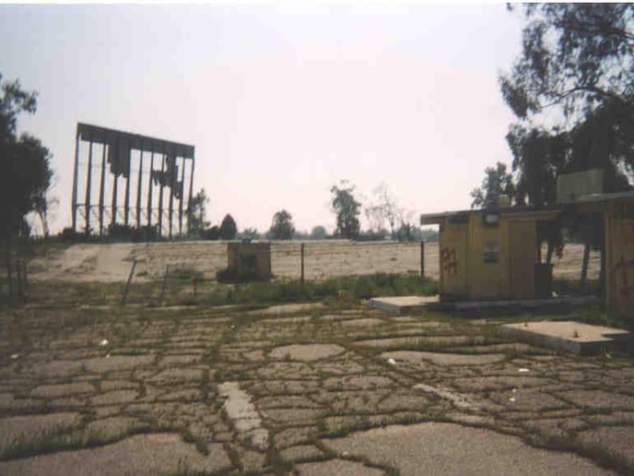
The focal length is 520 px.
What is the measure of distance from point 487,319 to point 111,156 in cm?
2816

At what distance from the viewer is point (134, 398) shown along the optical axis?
474cm

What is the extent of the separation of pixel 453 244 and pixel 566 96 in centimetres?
768

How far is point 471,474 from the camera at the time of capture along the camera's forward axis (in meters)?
3.08

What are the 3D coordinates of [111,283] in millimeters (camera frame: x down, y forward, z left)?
(1740, 19963, 7845)

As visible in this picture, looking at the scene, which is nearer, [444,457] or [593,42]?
[444,457]

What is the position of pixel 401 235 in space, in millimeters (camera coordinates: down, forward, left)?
(-230, 53190, -8597)

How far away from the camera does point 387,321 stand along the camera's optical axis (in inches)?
376

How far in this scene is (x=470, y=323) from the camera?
9.05 m

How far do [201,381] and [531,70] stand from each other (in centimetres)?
1543

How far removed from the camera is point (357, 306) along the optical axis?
12.1 metres

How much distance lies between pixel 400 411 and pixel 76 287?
16553mm

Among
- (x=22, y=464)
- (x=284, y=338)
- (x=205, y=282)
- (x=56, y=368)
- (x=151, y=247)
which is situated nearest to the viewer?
(x=22, y=464)

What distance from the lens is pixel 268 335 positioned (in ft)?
26.5

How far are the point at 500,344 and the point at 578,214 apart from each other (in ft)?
14.4

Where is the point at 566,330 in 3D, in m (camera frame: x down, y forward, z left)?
(1.30, 7.28, -3.49)

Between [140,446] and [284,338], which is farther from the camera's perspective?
[284,338]

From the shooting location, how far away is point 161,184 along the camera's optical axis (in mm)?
37236

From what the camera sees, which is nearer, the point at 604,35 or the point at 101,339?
the point at 101,339

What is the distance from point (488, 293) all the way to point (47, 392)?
905 cm

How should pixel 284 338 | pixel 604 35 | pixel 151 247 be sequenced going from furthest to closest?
pixel 151 247
pixel 604 35
pixel 284 338

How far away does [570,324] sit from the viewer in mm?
7906

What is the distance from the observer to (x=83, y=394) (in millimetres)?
4941
